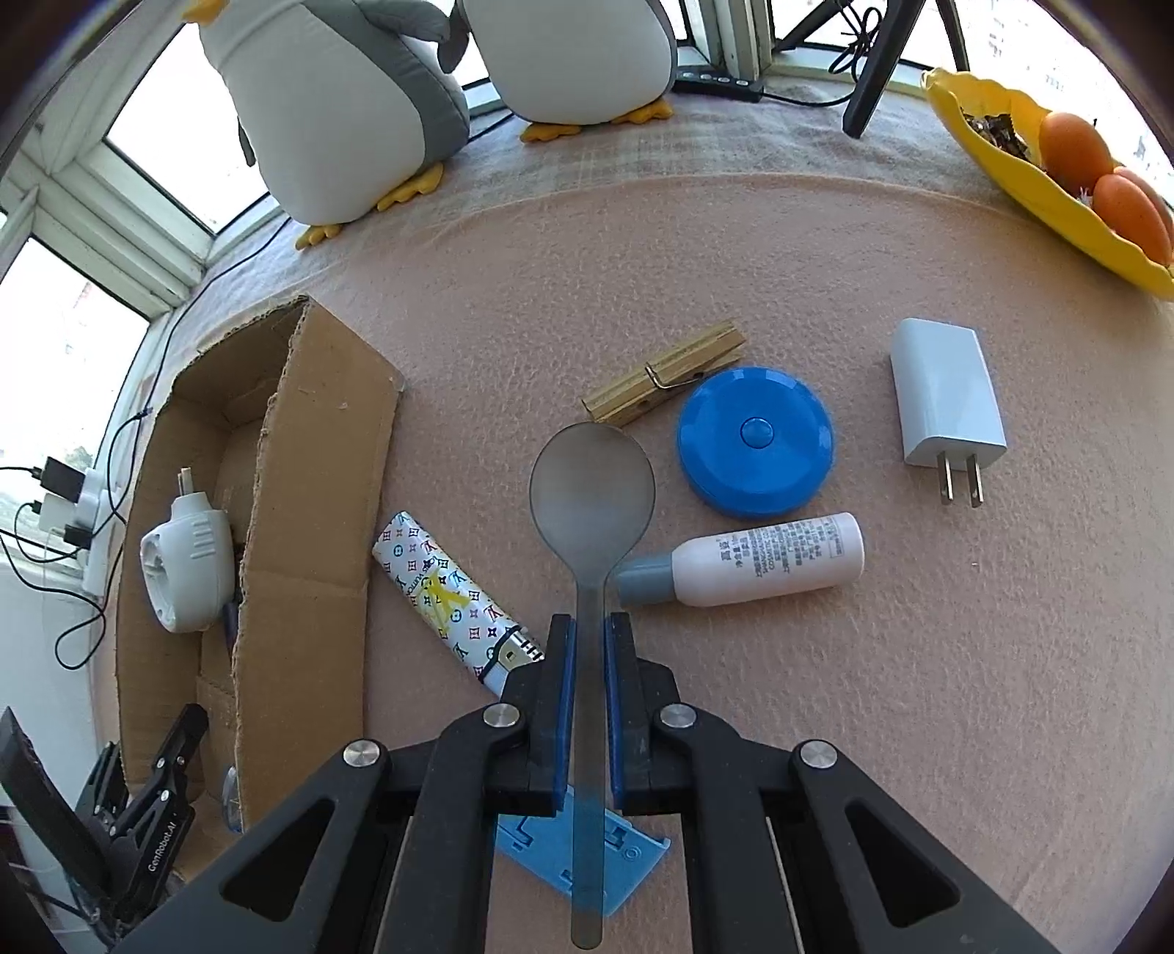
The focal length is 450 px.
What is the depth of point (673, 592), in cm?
12.3
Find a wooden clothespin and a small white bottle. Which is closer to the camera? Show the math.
Wooden clothespin: pixel (706, 352), depth ≈ 14.2 cm
Small white bottle: pixel (805, 555), depth ≈ 11.0 cm
Compare the depths: 11.0 < 14.2
Closer to the camera: small white bottle
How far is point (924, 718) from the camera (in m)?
0.102
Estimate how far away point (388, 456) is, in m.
0.181
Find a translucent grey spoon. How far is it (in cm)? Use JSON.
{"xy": [593, 488], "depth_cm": 14.1}
